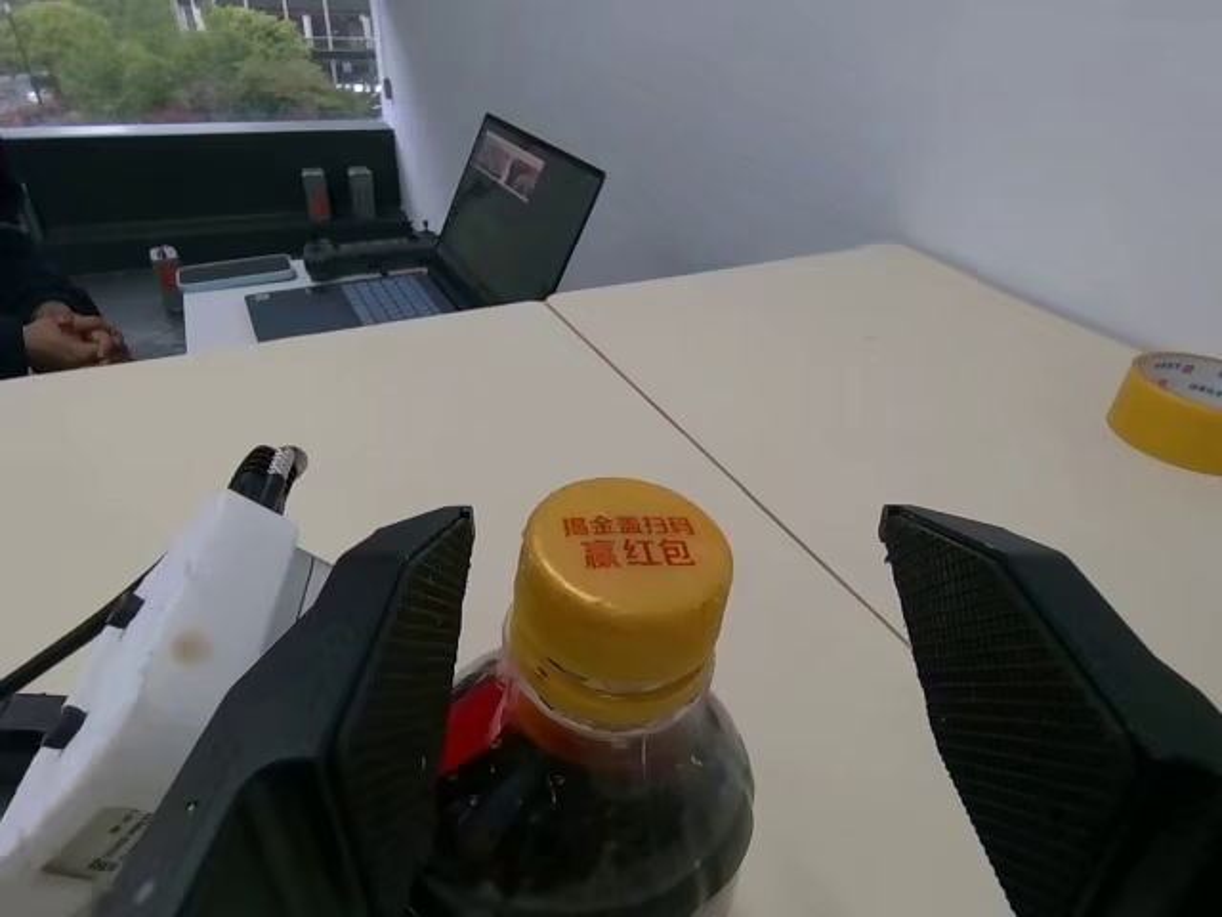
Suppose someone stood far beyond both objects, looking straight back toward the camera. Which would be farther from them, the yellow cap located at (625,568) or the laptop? the yellow cap
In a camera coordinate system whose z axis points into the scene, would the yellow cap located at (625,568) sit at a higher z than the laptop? no
